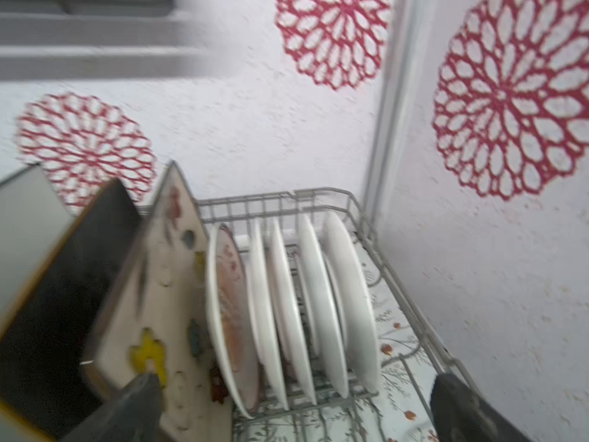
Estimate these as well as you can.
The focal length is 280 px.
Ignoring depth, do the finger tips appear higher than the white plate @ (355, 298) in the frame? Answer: No
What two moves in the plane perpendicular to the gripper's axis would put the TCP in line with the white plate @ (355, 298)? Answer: Right by 4.8cm, then down by 6.2cm
